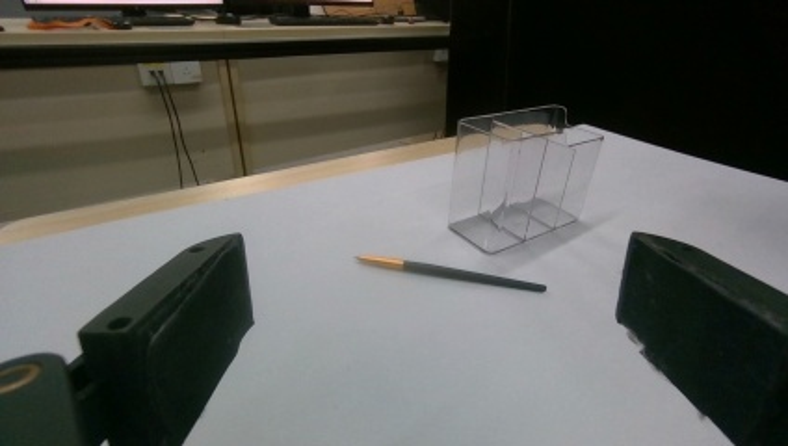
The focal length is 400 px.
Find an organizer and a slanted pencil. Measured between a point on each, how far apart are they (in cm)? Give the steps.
Organizer: pixel (525, 175), depth ≈ 31.6 cm
Slanted pencil: pixel (450, 272), depth ≈ 31.1 cm
Offset in the image plane ≈ 9.5 cm
Depth offset = 31.6 - 31.1 = 0.5 cm
Total distance = √(offset in the image plane² + depth offset²) = √(9.5² + 0.5²) = 9.5 cm
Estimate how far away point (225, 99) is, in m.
1.40
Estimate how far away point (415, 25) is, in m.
1.70
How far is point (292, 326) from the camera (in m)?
0.26
